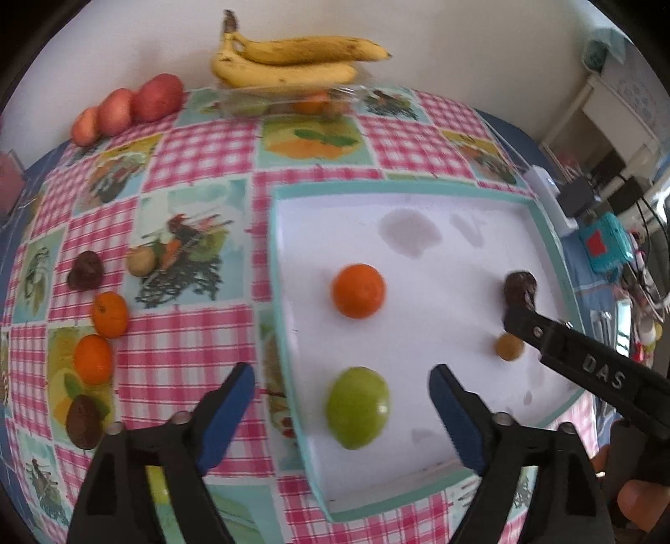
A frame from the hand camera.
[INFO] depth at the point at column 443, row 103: 33.4 cm
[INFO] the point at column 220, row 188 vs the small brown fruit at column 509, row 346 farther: the point at column 220, row 188
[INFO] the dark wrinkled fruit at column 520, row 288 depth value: 18.2 cm
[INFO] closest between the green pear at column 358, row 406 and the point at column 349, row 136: the green pear at column 358, row 406
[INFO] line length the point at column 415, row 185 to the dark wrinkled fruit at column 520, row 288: 12.9 cm
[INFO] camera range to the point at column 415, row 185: 20.2 cm
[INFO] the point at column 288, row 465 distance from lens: 14.4 cm
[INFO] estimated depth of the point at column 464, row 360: 18.4 cm
